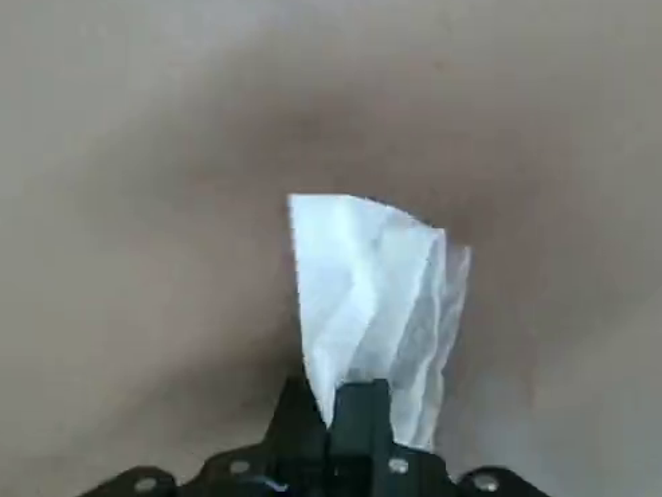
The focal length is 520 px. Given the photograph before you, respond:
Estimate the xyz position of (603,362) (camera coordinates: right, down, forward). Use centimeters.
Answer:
(9.2, 3.8, 16.9)

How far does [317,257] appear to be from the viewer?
0.15m

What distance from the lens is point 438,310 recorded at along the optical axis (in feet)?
0.52

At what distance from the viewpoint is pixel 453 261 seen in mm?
155

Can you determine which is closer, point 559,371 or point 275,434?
point 275,434

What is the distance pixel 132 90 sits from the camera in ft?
0.46

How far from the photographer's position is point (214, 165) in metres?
0.15

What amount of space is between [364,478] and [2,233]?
12.4cm

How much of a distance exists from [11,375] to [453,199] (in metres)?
0.15

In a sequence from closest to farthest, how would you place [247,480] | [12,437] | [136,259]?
[247,480] → [136,259] → [12,437]

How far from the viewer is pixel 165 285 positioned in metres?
0.16

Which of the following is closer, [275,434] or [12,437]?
[275,434]

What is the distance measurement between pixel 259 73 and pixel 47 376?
0.12 meters

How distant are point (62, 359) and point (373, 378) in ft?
0.33

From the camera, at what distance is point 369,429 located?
0.12 m

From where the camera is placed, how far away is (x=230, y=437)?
181 mm

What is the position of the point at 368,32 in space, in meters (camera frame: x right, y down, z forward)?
(0.010, -0.056, 0.134)

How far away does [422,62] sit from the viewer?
0.448 ft

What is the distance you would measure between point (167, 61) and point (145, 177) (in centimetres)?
3.3

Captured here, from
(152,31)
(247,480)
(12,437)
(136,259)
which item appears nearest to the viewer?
(247,480)

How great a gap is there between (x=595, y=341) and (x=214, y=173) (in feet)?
0.43

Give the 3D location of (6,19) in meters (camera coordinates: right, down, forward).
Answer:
(-0.082, -0.058, 0.136)
